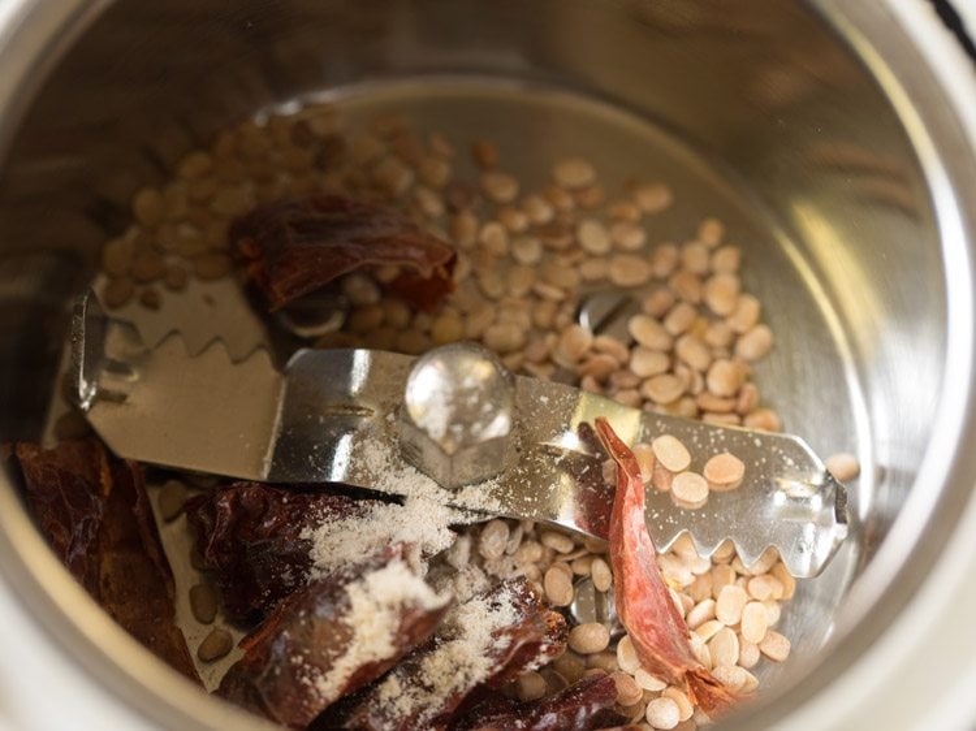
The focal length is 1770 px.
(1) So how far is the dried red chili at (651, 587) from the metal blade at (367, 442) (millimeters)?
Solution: 33 mm
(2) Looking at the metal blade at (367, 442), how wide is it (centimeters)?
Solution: 1.4 cm
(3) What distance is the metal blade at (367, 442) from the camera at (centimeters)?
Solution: 18.3 cm
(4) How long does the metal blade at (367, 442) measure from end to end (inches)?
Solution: 3.2 in
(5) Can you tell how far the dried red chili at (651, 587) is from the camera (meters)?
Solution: 0.177 m
